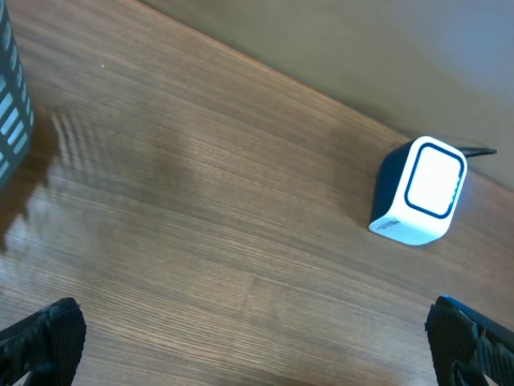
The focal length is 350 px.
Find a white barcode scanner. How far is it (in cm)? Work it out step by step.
Pixel: (420, 181)
Edge pixels: (400, 242), (434, 138)
Apparent size = √((434 - 400)² + (242 - 138)²) = 109 px
True size ≈ 14.2 cm
Distance = focal length · true size / apparent size = 350 · 14.2 / 109 = 45.6 cm
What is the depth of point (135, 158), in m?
0.398
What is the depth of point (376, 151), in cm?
51.3
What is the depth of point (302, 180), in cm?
45.9
